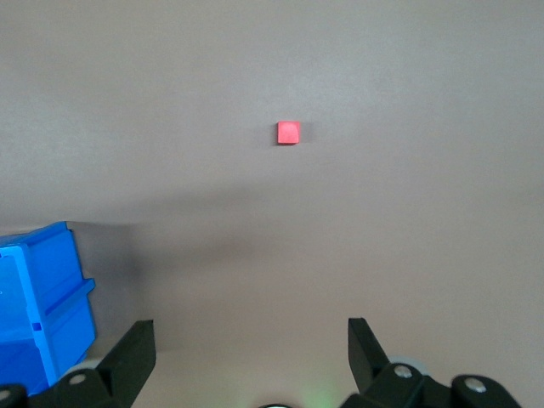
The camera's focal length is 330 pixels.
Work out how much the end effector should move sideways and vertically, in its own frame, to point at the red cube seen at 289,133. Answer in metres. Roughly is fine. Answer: Right by 0.04 metres, up by 0.13 metres
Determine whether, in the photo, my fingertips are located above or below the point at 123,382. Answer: Above
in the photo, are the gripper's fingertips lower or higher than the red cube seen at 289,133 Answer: Lower
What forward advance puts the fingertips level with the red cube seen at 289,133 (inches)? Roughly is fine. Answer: 16 inches
